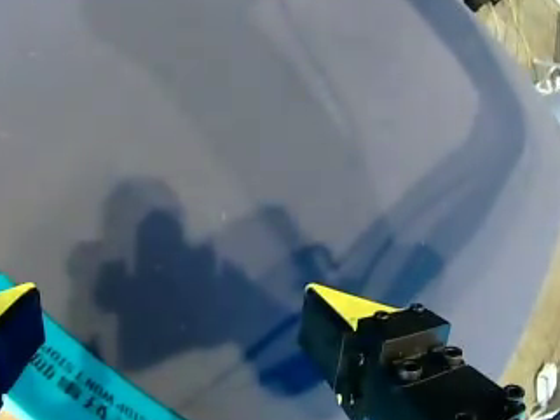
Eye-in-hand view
<question>Give me the range from the camera to the spot at (189,119). Measure in cm. Number only.</question>
<answer>32.1</answer>
<question>Please tell me the depth of the spot at (168,361) as seen from the camera. Measure in cm. Number only.</question>
<answer>30.4</answer>
<question>the spot at (426,206) vs the spot at (163,293), which is further away</question>
<answer>spot at (426,206)</answer>
